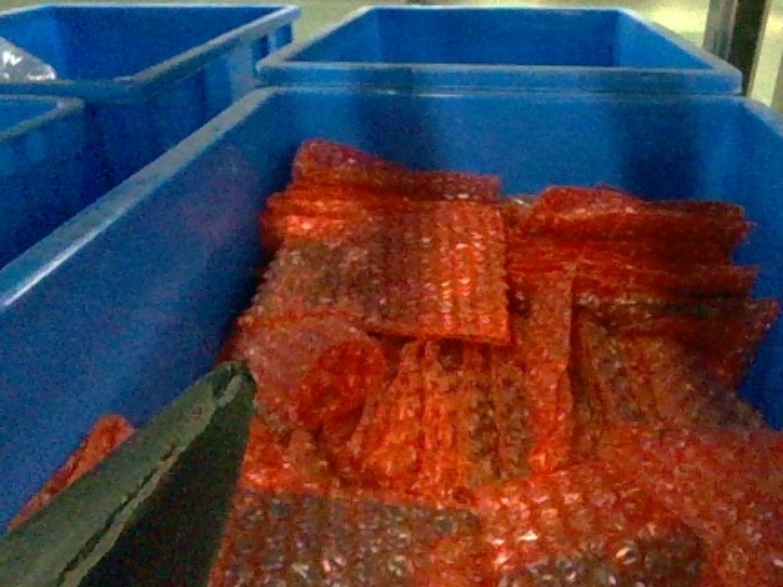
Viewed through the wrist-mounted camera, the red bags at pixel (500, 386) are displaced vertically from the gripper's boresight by 167 mm down.
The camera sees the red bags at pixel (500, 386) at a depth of 340 mm.
